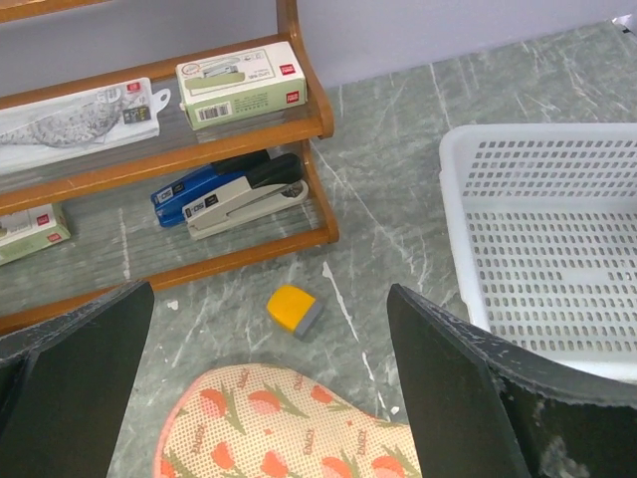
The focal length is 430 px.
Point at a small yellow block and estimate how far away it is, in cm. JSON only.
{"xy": [295, 309], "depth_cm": 45.3}
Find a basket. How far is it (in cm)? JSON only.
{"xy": [564, 193], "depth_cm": 51.1}
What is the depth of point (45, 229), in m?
0.483
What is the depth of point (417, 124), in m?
0.601
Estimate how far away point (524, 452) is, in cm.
6.4
